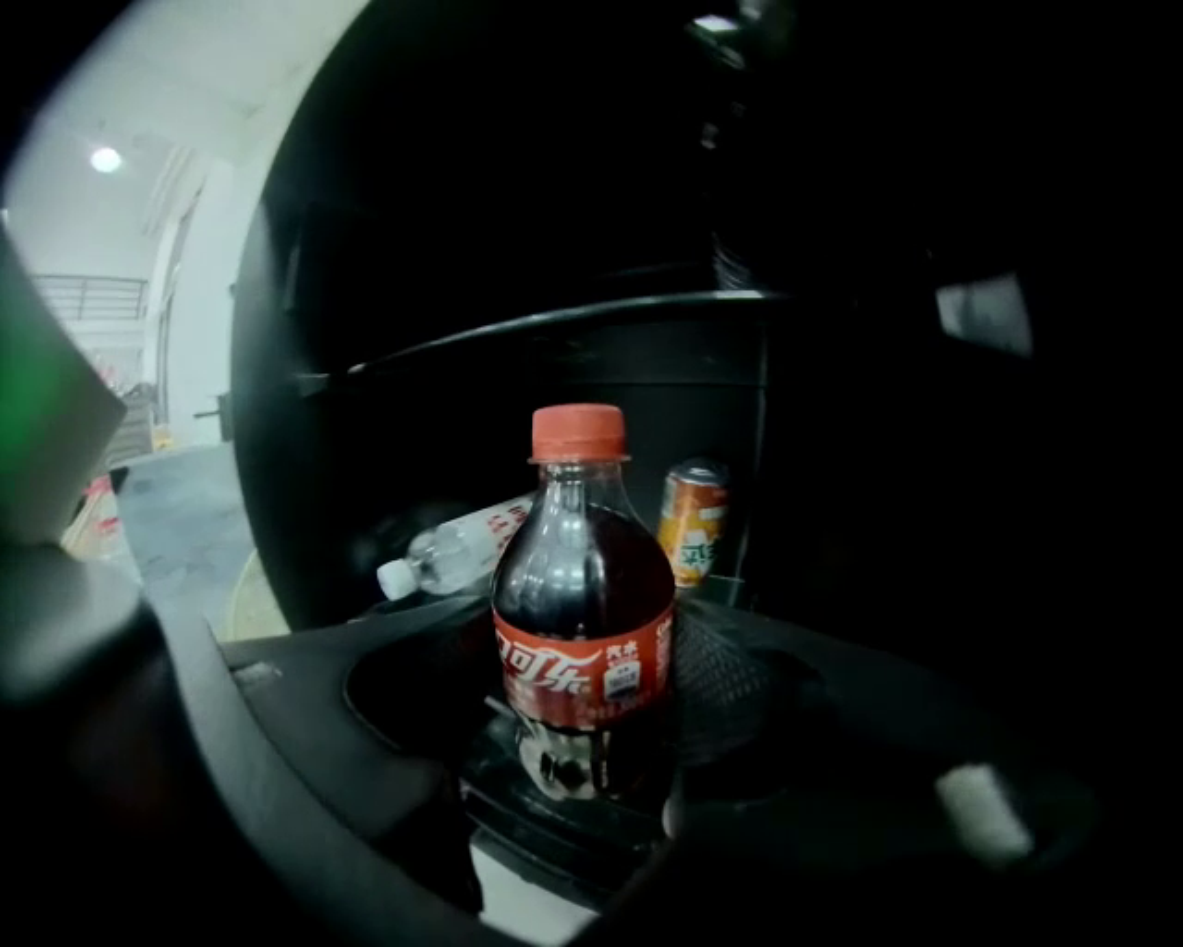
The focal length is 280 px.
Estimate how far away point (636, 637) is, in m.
0.067
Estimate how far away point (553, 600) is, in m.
0.068
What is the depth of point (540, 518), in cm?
8.2
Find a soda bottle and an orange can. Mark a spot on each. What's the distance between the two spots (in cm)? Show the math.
Soda bottle: at (583, 613), depth ≈ 6.6 cm
Orange can: at (694, 524), depth ≈ 24.2 cm
Offset in the image plane ≈ 10.2 cm
Depth offset = 24.2 − 6.6 = 17.6 cm
Total distance = √(offset in the image plane² + depth offset²) = √(10.2² + 17.6²) = 20.3 cm
